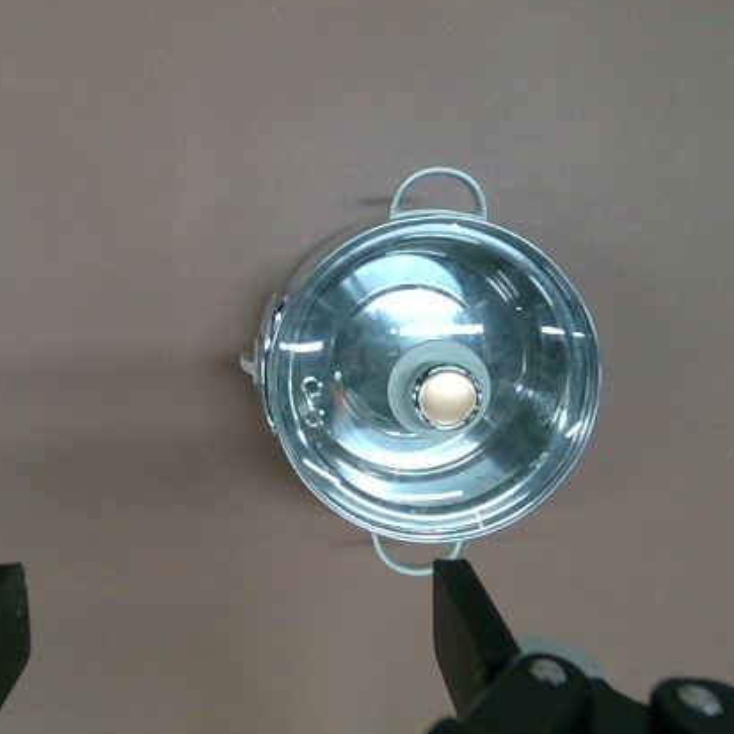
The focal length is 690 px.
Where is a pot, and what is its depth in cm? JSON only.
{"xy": [423, 363], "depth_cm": 46.9}
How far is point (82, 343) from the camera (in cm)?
64.1
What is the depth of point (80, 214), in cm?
62.9
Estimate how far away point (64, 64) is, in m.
0.617
